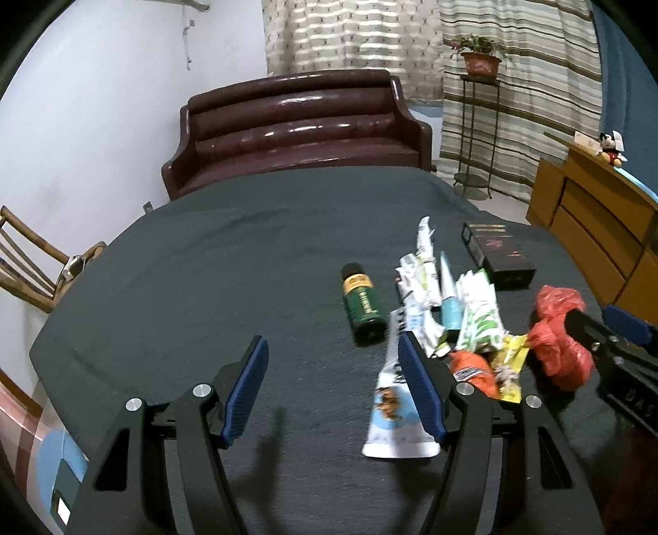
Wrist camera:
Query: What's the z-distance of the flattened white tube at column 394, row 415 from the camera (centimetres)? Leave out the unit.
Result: 12.5
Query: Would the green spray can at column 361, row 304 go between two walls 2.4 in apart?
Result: yes
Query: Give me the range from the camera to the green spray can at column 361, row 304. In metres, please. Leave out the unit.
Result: 0.177
